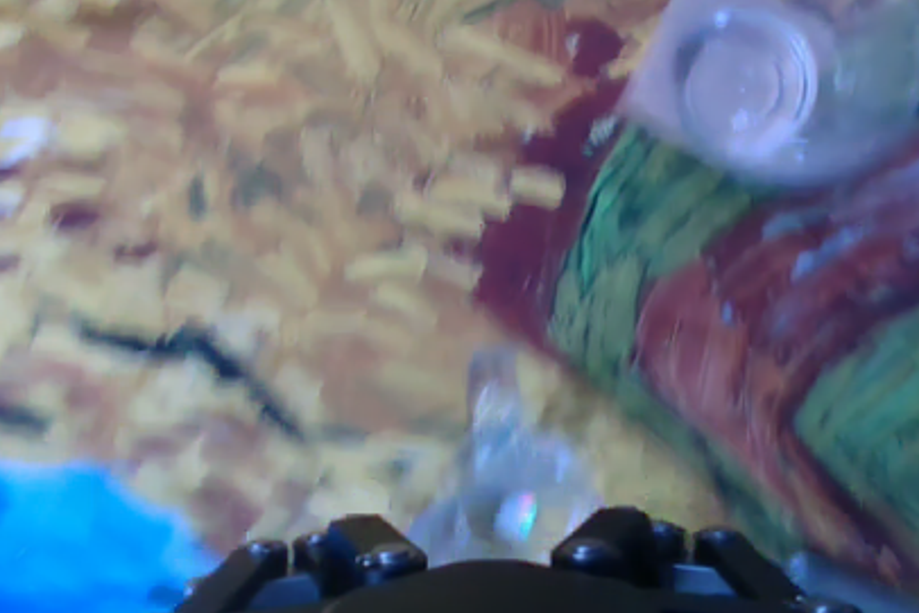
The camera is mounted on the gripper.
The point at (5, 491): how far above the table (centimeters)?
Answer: 0.0
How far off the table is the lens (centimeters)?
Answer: 44.8
